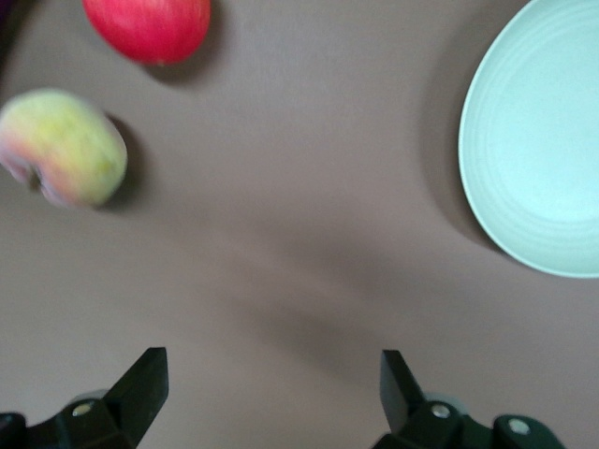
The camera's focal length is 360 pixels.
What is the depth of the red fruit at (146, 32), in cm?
22.7
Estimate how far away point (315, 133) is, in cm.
29.0
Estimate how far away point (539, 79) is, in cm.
27.5
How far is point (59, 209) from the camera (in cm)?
30.6
